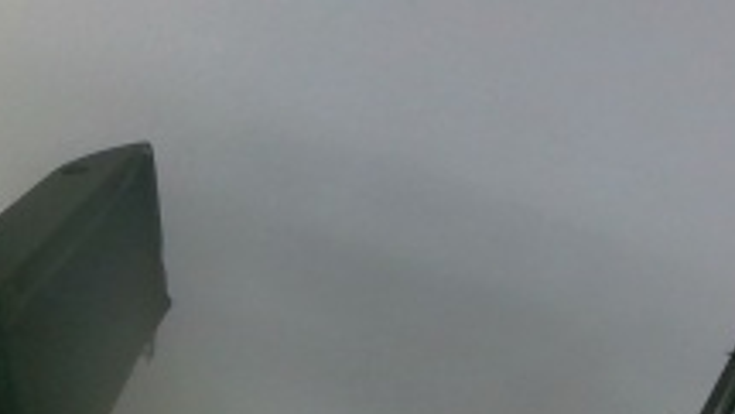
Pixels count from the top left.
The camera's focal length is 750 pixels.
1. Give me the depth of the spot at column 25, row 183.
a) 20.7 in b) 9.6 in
b)
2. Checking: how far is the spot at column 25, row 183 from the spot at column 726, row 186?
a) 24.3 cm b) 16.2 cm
a)
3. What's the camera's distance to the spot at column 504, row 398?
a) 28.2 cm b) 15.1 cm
a)
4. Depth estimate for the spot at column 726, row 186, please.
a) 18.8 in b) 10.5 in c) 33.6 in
b)
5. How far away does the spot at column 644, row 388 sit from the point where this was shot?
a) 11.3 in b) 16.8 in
a)
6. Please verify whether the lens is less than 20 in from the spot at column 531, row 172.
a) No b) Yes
b)
